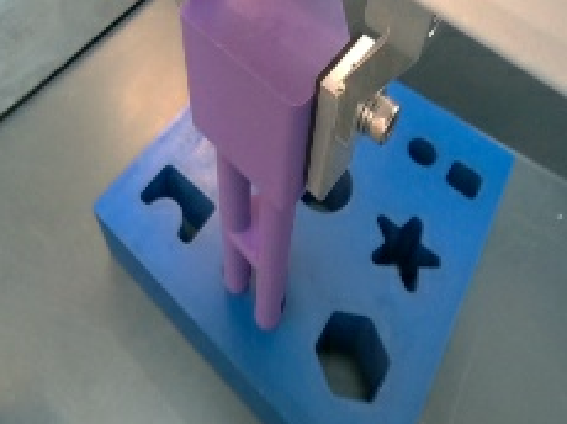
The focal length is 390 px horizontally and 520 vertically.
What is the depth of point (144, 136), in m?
0.38
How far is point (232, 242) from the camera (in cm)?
19.7
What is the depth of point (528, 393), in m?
0.26
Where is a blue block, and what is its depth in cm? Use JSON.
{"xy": [343, 380], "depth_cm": 26.7}
